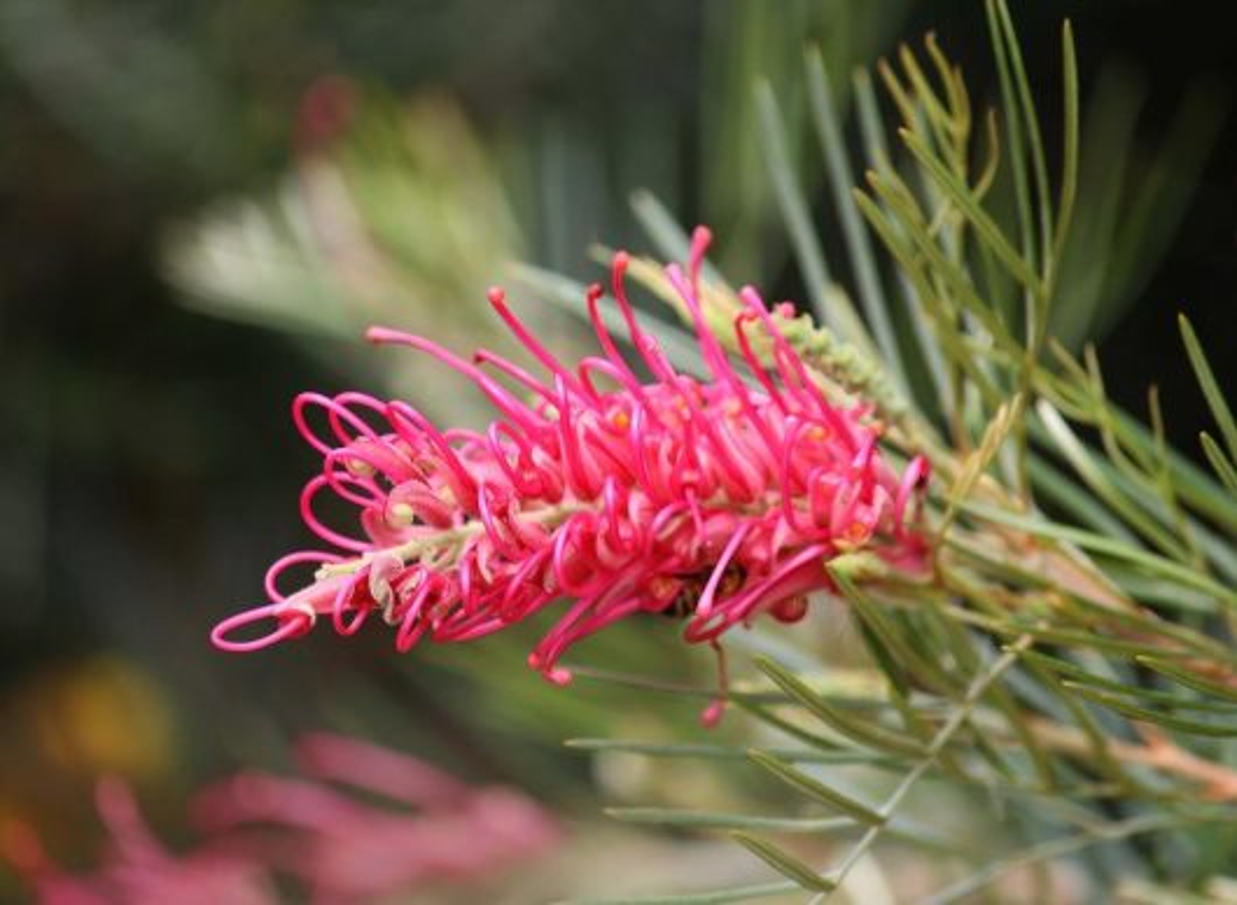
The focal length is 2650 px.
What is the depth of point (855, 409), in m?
0.324
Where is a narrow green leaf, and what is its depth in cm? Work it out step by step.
Position in the image: (850, 215)
Edges: (808, 52), (899, 390)
Size in the image = √((899 - 808)² + (390 - 52)²) = 350 px
Actual size ≈ 4.8 cm
Distance from the camera = focal length × actual size / size in the image = 2650 × 4.8 / 350 = 36.3 cm
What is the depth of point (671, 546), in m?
0.315
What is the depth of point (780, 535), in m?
0.312
